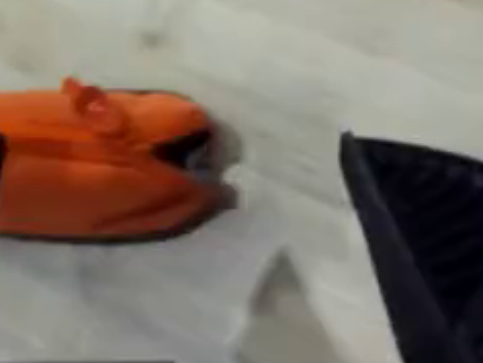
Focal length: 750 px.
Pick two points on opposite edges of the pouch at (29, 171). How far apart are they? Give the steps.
True size ≈ 8.6 cm
Edges: (27, 90), (32, 237)
Apparent size = √((32 - 27)² + (237 - 90)²) = 147 px
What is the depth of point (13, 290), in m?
0.46
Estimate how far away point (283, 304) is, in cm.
40.6
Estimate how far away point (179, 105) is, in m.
0.40
